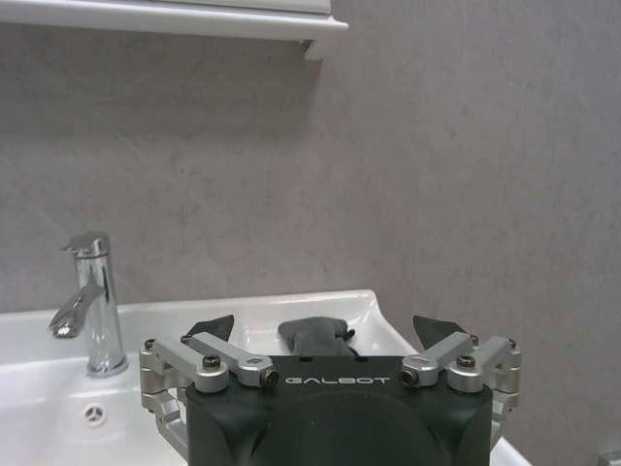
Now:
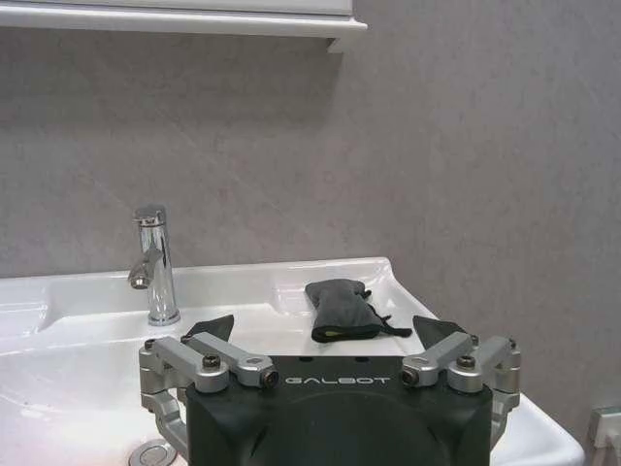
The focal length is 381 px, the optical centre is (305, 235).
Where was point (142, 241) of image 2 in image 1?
[78, 275]
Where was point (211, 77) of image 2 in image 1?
[169, 83]
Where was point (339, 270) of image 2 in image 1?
[317, 306]
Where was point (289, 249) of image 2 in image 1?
[261, 282]
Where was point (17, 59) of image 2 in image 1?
out of view
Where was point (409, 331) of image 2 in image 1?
hidden
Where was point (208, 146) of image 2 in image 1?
[165, 163]
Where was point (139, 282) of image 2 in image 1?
[63, 331]
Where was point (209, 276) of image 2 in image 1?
[165, 314]
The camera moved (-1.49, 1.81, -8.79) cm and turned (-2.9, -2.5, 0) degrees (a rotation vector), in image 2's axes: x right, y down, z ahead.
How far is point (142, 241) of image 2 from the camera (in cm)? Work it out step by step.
Same point in image 1: (78, 275)
Lens distortion: small
Without the rotation = (78, 275) rotated by (2.9, 2.5, 0) degrees = (101, 255)
Shift in x = 101 - 142 = -41 px
Pixels from centre = 101 - 305 = -204 px
Depth = (focal length * move right - pixels from centre * move ahead) / shift = (381 * (-1.49) - (-204) * (-8.79)) / (-41) = (-567.69 - 1793.16) / (-41) = -2360.85 / (-41) = 57.6 cm
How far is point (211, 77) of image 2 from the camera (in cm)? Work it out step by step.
Same point in image 1: (169, 83)
Lens distortion: small
Without the rotation = (169, 83) rotated by (2.9, 2.5, 0) degrees = (185, 63)
Shift in x = 185 - 211 = -26 px
Pixels from centre = 185 - 305 = -120 px
Depth = (focal length * move right - pixels from centre * move ahead) / shift = (381 * (-1.49) - (-120) * (-8.79)) / (-26) = (-567.69 - 1054.8) / (-26) = -1622.49 / (-26) = 62.4 cm
